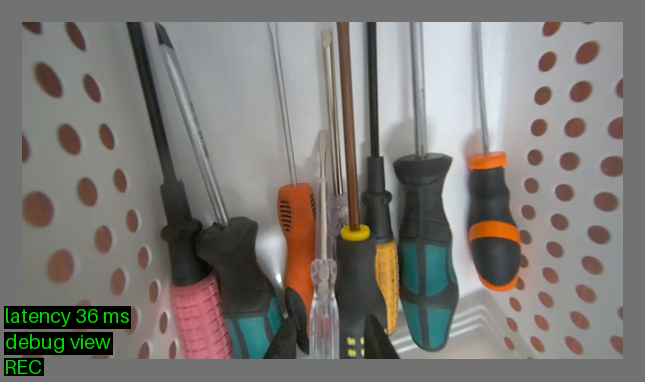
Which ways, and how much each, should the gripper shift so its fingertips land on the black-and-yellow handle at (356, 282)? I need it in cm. 1.2 cm right, 0.4 cm up and 1.7 cm forward.
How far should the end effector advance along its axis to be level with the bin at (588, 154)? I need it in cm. About 3.8 cm.
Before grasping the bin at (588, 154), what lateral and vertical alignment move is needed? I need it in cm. 11.4 cm right and 5.3 cm up.
